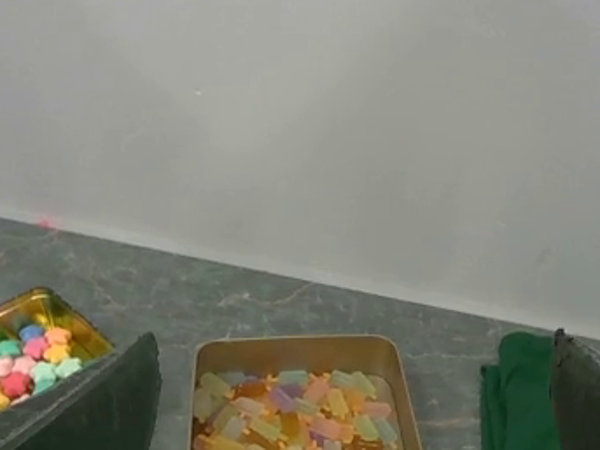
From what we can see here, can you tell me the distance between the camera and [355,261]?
758mm

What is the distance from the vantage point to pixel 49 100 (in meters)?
0.74

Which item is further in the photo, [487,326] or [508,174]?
[487,326]

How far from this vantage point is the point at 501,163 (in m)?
0.65

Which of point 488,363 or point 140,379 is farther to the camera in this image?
point 488,363

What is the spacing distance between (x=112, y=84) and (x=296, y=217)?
229 millimetres

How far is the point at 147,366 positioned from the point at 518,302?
25.53 inches

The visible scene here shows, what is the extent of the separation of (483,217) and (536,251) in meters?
0.07

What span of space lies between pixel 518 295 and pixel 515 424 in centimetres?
17.0

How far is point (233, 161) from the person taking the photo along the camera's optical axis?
72.8 centimetres

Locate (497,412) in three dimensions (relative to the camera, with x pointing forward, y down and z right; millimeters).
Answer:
(617, 175, 185)

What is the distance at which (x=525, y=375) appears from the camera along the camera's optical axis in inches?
25.12

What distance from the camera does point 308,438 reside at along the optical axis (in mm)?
590

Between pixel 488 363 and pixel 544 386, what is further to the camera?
pixel 488 363

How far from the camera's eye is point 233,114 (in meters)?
0.70

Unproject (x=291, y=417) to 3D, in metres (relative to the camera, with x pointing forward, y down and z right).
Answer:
(0.608, 0.173, -0.007)

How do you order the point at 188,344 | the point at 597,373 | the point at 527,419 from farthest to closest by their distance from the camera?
the point at 188,344 → the point at 527,419 → the point at 597,373

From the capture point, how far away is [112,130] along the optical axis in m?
0.75

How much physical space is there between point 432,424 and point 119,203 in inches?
16.80

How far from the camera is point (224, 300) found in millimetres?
741

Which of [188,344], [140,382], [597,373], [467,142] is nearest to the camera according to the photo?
[597,373]

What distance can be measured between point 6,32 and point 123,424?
26.65 inches

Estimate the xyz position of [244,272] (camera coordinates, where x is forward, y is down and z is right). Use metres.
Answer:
(0.778, 0.054, -0.061)
